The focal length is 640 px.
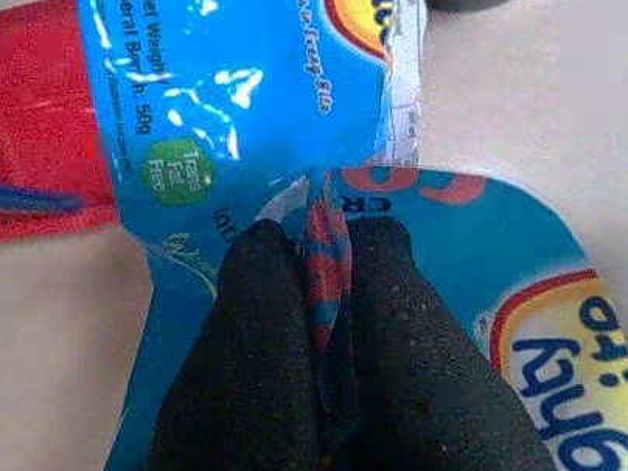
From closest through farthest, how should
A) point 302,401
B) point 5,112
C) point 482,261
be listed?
1. point 302,401
2. point 482,261
3. point 5,112

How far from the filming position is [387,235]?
85 millimetres

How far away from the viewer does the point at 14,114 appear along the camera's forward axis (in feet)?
1.964

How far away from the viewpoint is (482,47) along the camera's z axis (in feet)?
2.007

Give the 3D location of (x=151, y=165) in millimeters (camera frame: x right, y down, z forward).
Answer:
(-30, -13, 115)

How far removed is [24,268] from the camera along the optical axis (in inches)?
24.70

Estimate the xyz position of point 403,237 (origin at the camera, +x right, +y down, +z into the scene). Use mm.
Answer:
(12, 0, 87)

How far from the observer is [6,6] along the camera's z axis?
626mm

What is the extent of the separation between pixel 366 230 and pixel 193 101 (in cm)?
4.7

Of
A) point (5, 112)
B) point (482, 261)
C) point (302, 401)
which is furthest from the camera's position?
point (5, 112)

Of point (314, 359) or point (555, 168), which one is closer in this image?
point (314, 359)

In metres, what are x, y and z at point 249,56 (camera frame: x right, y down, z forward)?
(-0.012, -0.033, 0.115)

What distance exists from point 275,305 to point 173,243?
0.160ft

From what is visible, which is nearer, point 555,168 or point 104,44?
point 104,44

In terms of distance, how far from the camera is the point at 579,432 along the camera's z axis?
8.7 cm

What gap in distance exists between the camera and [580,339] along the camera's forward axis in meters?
0.094

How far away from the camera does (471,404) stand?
0.207 ft

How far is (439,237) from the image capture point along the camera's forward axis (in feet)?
0.326

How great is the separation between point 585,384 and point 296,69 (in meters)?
0.070

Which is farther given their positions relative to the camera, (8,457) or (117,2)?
(8,457)

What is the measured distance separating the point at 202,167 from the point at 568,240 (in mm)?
64

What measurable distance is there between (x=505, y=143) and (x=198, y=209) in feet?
1.783
